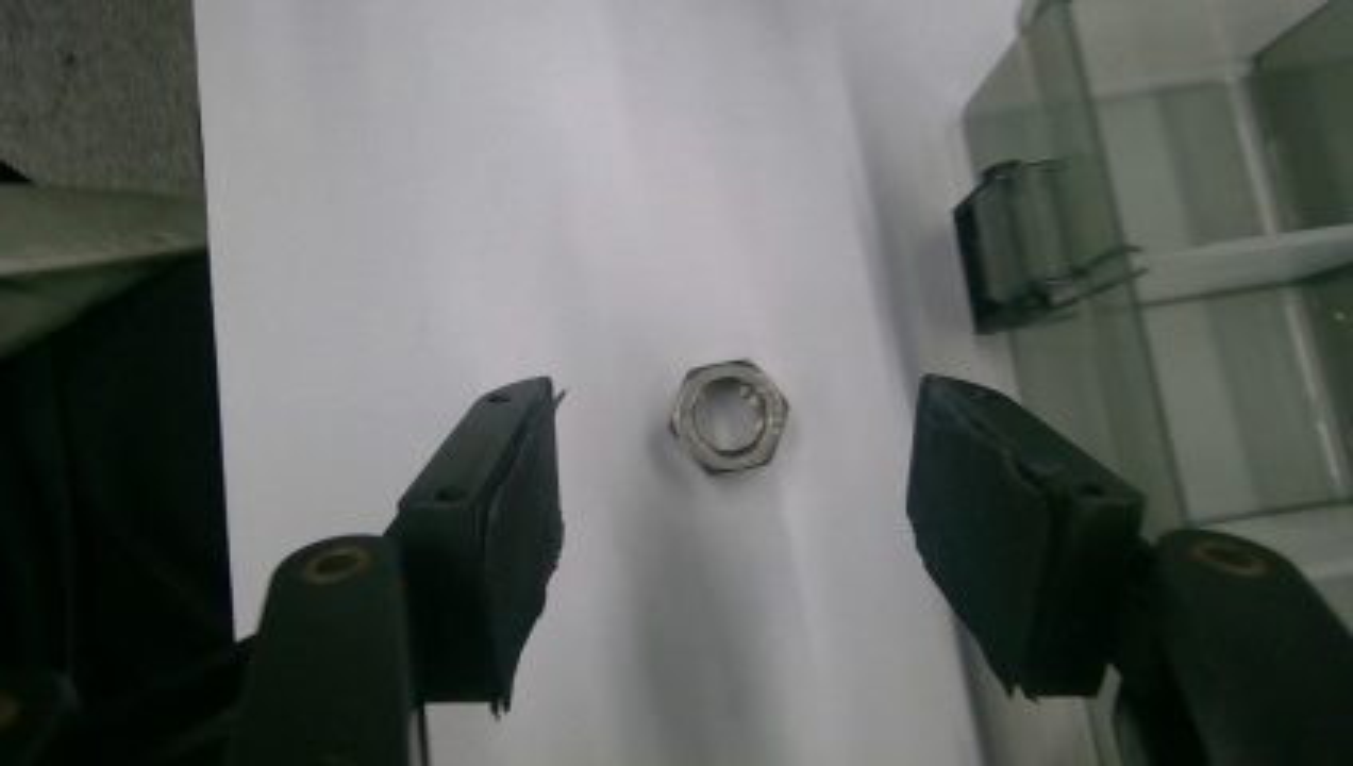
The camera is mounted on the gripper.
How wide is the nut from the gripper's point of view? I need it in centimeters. Roughly 2.3 centimeters.
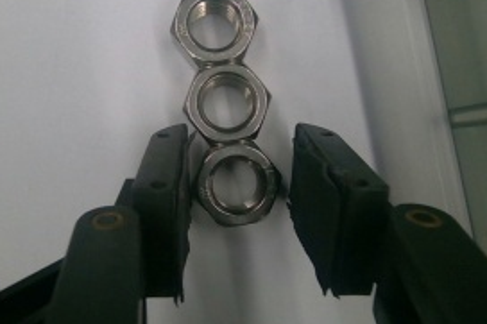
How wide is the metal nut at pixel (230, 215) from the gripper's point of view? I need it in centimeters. Roughly 2.0 centimeters.
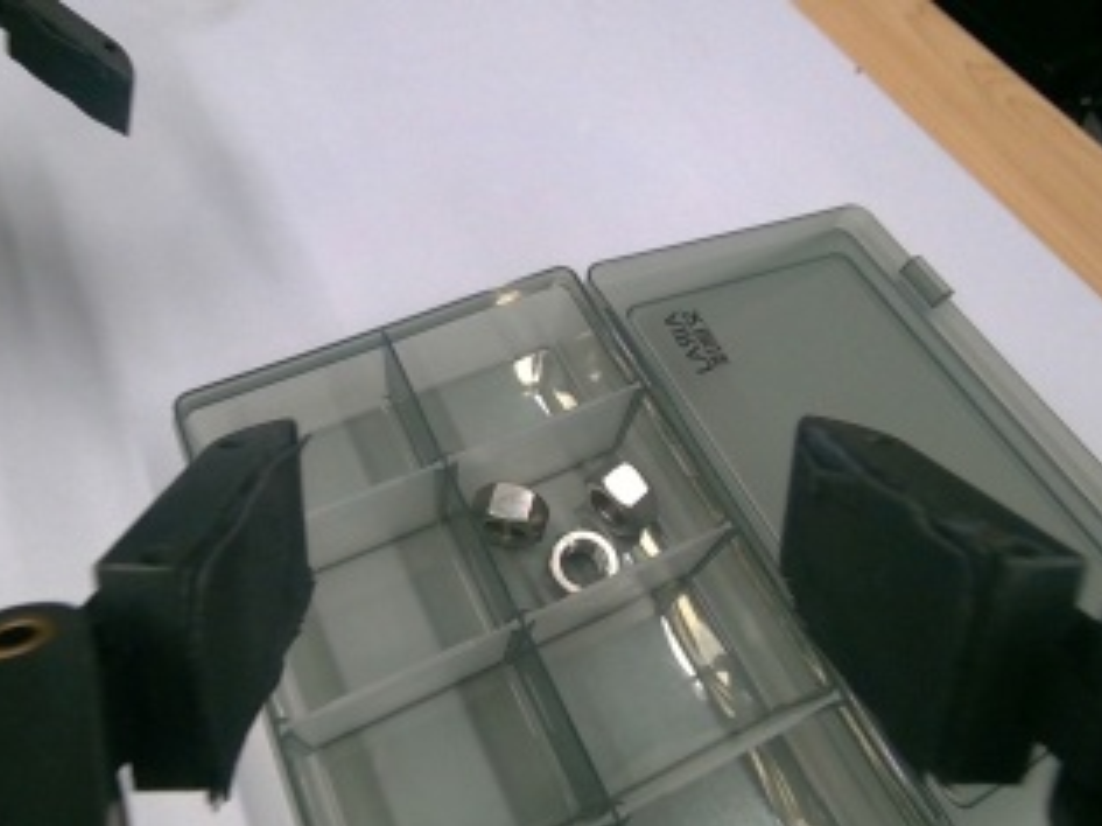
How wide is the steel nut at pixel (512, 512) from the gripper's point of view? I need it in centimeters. Roughly 2.2 centimeters.
